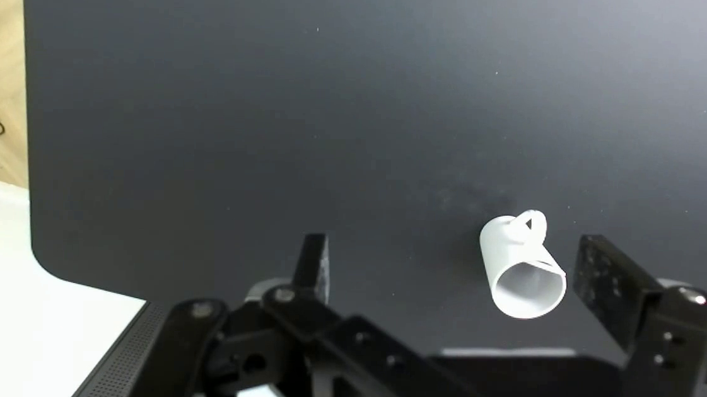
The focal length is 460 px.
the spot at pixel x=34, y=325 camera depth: 112.6 centimeters.
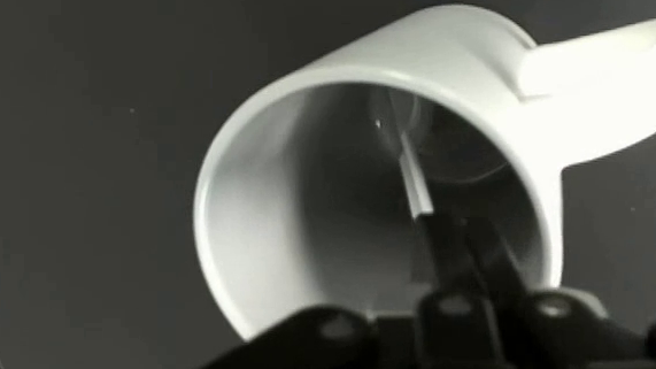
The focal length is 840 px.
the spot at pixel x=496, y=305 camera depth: 13.6 centimeters.
